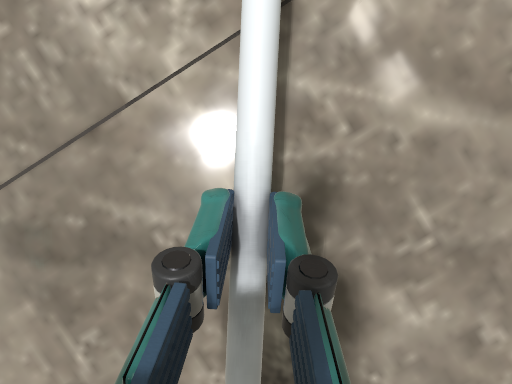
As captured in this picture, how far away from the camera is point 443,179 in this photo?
19.5 centimetres

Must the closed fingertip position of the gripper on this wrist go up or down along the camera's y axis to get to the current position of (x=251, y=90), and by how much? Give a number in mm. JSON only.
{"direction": "up", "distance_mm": 57}

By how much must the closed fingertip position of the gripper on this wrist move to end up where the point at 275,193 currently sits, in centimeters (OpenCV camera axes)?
(1.1, -1.6, 0.5)

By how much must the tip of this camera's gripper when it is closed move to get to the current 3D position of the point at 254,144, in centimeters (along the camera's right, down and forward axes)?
(0.2, -3.6, -0.1)

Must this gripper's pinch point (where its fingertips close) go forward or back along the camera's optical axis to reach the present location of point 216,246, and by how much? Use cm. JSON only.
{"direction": "back", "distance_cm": 2.7}

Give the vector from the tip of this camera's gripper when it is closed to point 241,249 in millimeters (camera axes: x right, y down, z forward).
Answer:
(-3, 7, 3)

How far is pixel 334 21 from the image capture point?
0.189m

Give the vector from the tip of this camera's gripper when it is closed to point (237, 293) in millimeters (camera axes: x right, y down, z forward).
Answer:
(-5, 25, 5)

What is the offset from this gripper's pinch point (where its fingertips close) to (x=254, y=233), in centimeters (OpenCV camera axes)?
(0.2, 0.0, 0.2)

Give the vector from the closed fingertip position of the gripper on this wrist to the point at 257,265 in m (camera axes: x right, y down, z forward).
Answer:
(0.003, 0.013, 0.004)

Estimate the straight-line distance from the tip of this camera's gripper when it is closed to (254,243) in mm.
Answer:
5

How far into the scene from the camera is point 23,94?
0.196 metres

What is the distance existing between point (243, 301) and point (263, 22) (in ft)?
0.367

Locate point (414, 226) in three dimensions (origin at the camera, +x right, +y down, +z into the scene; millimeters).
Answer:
(93, 20, 198)

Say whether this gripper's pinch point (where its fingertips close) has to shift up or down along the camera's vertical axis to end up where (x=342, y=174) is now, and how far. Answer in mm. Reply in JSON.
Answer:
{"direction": "up", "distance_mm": 27}

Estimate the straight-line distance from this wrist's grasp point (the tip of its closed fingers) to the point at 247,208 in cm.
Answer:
1.0

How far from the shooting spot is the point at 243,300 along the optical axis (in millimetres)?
139

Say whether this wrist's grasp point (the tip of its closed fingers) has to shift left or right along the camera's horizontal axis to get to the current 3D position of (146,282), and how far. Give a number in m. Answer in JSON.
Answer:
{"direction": "left", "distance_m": 0.064}
